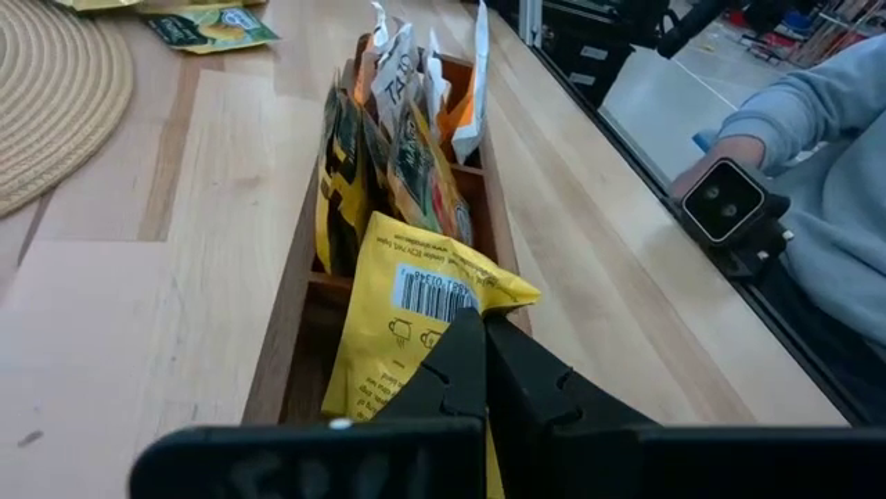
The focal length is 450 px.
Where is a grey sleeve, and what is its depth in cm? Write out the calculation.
Location: (823, 103)
Edge pixels: (796, 72), (826, 140)
Apparent size = sqrt((826 - 796)^2 + (140 - 72)^2) = 74 px
Physical size ≈ 11.3 cm
Distance = focal length * physical size / apparent size = 450 * 11.3 / 74 = 68.7 cm
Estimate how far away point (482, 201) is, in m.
0.189
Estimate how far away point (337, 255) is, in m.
0.140
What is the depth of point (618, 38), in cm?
65.3
